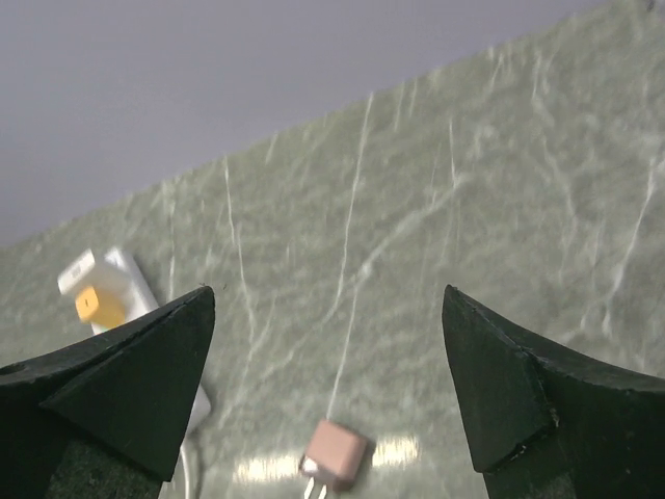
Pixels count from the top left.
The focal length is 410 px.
Q: To slide the brown-pink two-prong plug located at (330, 462) toward the yellow plug located at (98, 307), which way do I push it, left or right, from the camera's view?
A: left
Q: In 'from the camera, the brown-pink two-prong plug located at (330, 462) is on the ___ of the yellow plug located at (98, 307)', which option is correct, right or left?
A: right
